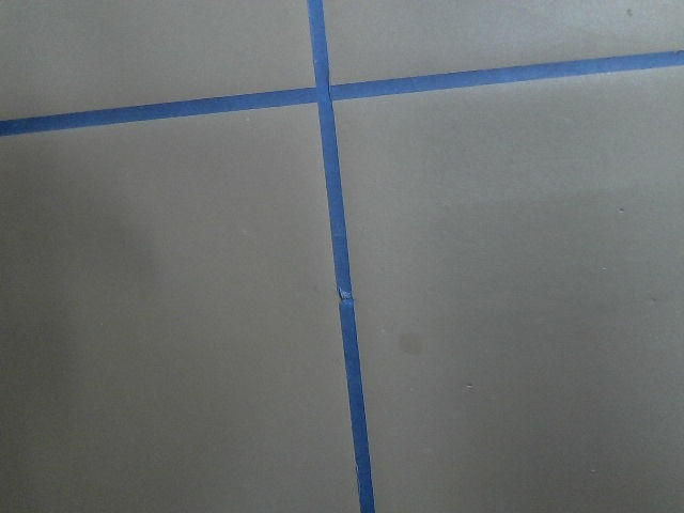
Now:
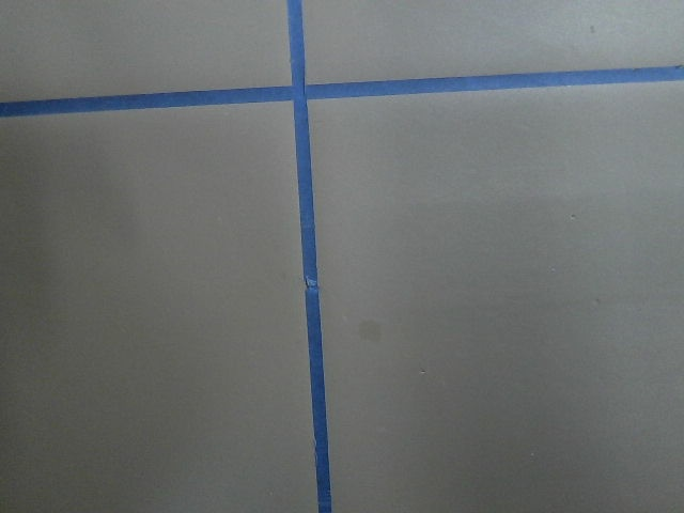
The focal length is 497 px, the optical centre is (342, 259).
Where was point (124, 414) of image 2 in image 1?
[150, 446]
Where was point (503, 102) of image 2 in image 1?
[540, 92]
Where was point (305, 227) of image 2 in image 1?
[336, 235]
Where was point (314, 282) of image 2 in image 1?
[349, 294]
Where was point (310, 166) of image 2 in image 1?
[338, 170]
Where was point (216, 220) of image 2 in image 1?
[241, 233]
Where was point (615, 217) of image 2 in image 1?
[666, 209]
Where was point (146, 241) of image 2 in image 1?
[168, 258]
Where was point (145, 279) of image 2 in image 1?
[168, 300]
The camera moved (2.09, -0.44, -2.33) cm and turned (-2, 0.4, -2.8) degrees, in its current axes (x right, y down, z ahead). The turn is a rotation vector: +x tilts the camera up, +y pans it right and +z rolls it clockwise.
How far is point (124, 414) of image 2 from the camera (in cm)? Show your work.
In image 1: (150, 446)
Lens distortion: small
Corrected for the turn = (150, 446) rotated by (2, -0.4, 2.8) degrees = (140, 417)
Shift in x = 140 - 124 = 16 px
Pixels from centre = 140 - 342 = -202 px
Depth = (focal length * move right - pixels from centre * move ahead) / shift = (497 * 2.09 - (-202) * (-2.33)) / 16 = (1038.73 - 470.66) / 16 = 568.07 / 16 = 35.5 cm
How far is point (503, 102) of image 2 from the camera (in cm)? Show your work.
In image 1: (540, 92)
Lens distortion: small
Corrected for the turn = (540, 92) rotated by (2, -0.4, 2.8) degrees = (547, 83)
Shift in x = 547 - 503 = 44 px
Pixels from centre = 547 - 342 = 205 px
Depth = (focal length * move right - pixels from centre * move ahead) / shift = (497 * 2.09 - 205 * (-2.33)) / 44 = (1038.73 - (-477.65)) / 44 = 1516.38 / 44 = 34.5 cm
